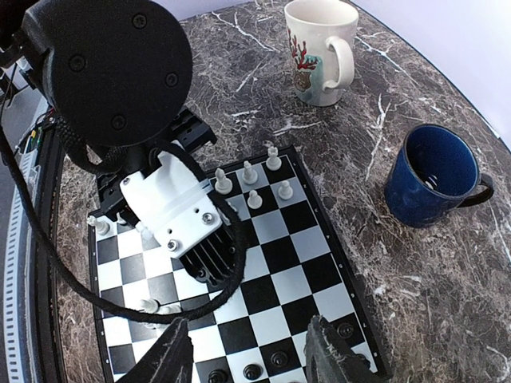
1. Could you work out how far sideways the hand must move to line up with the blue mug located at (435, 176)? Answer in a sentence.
Seen from the wrist camera, the blue mug located at (435, 176) is offset from the fingertips by 219 mm to the right.
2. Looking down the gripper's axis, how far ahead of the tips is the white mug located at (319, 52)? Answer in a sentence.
Moving straight along its axis, the tool tip reaches the level of the white mug located at (319, 52) after 273 mm.
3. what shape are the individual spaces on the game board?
they're square
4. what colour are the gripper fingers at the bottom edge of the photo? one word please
black
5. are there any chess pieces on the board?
yes, there are
